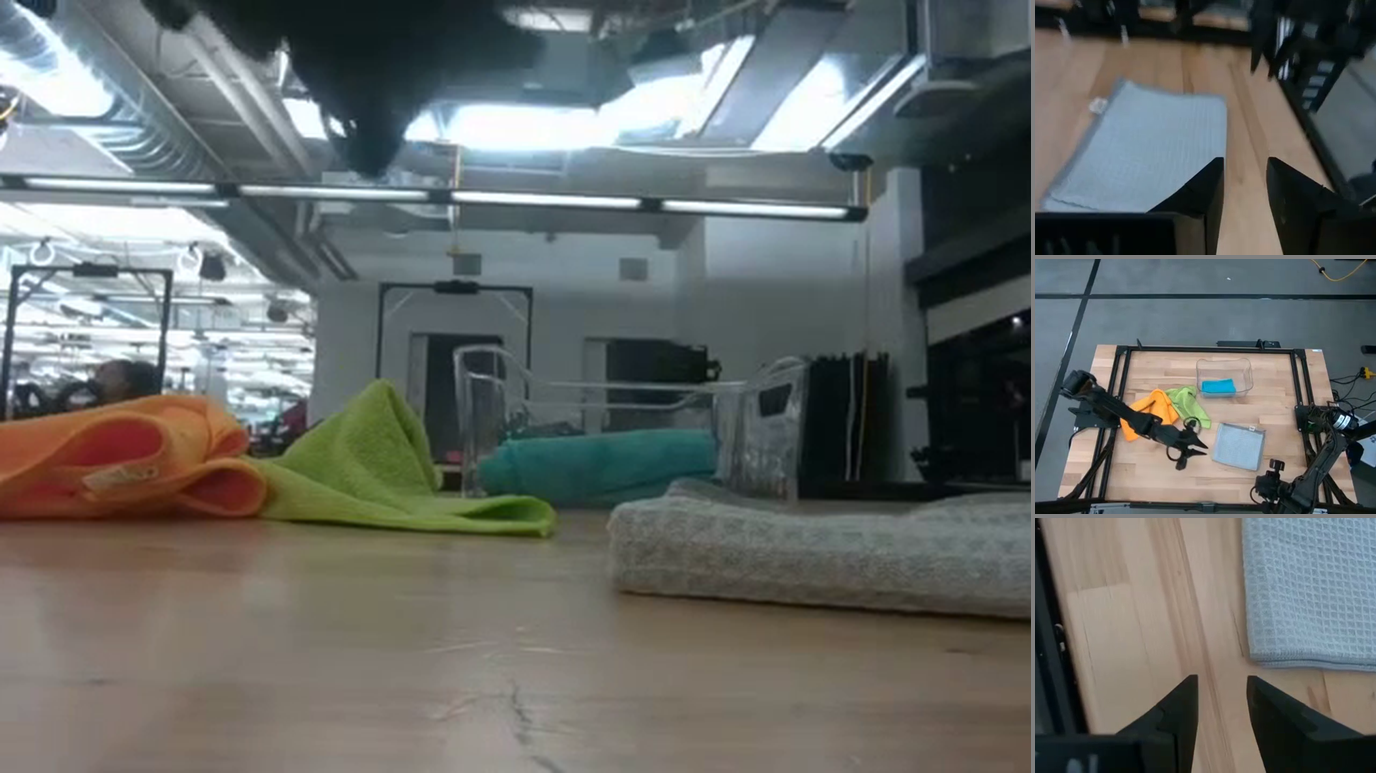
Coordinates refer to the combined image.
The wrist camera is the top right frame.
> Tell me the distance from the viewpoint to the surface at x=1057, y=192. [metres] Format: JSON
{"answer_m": 0.250}
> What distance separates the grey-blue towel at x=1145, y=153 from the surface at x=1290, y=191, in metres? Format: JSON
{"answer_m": 0.243}
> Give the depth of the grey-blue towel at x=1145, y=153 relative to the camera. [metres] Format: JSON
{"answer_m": 0.295}
